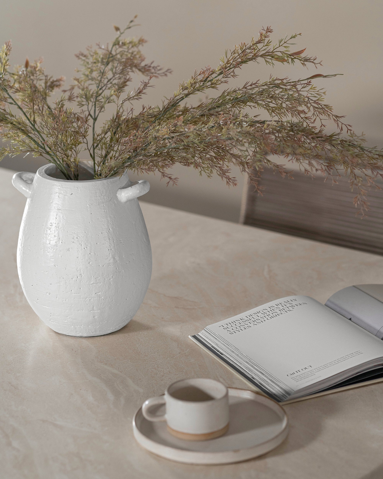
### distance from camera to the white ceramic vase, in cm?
around 95.4 cm

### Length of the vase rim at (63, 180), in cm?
around 11.5 cm

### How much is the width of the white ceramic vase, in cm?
around 23.7 cm

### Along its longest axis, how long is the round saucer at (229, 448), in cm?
around 16.8 cm

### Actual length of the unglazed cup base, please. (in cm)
around 6.4 cm

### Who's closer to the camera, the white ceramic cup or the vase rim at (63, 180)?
the white ceramic cup

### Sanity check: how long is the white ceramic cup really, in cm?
around 9.7 cm

